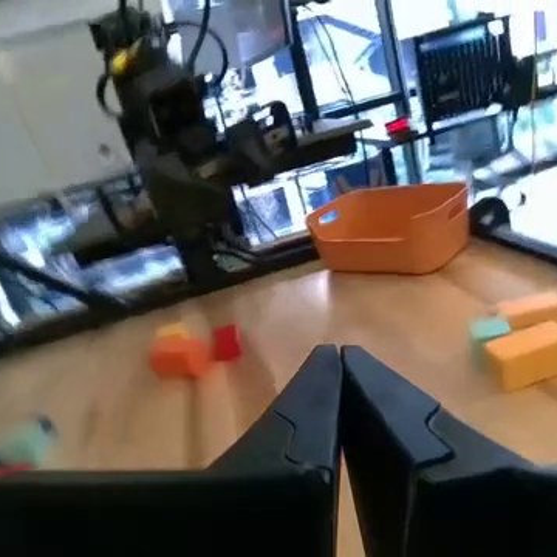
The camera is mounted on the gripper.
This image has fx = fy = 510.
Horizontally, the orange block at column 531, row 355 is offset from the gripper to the right.
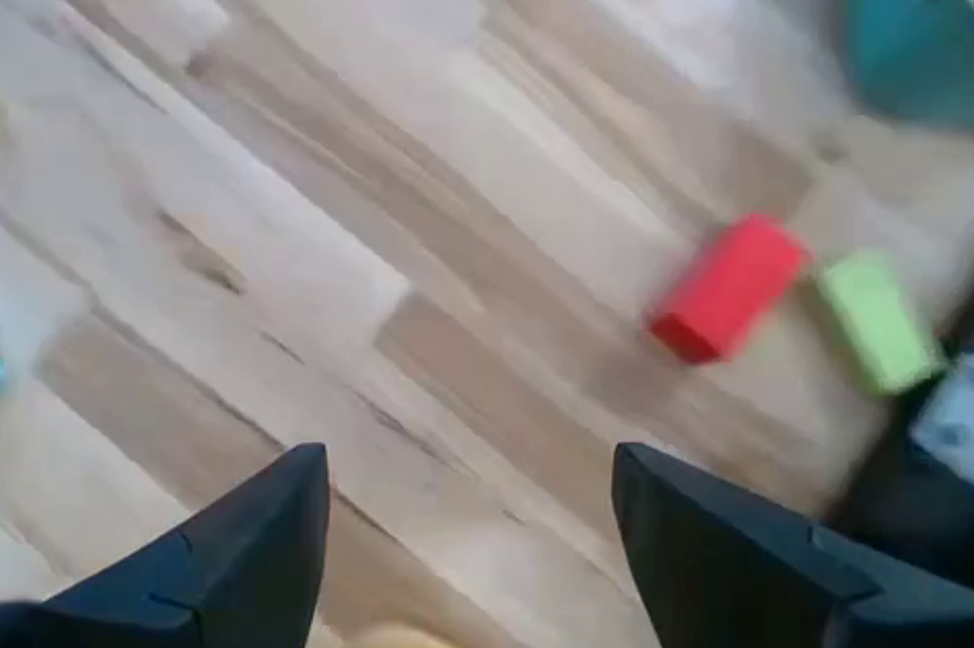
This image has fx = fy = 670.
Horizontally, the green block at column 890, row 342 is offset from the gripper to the right.
